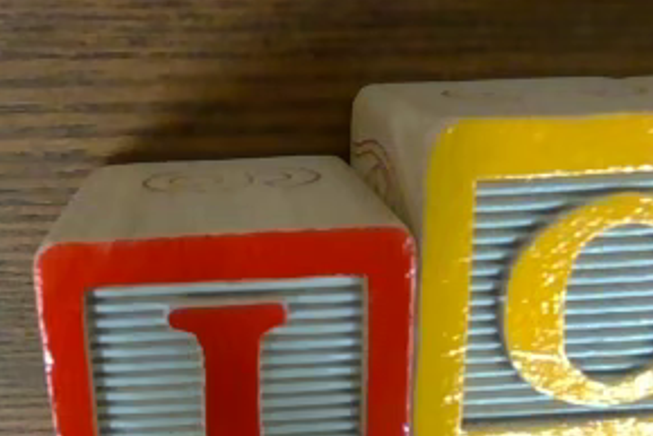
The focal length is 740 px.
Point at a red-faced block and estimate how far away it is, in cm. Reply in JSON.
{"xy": [224, 265], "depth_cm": 5.8}
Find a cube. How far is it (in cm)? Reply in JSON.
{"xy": [586, 193], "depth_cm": 5.8}
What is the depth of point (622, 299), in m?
0.061
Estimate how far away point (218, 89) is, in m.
0.083
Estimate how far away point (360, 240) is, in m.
0.058
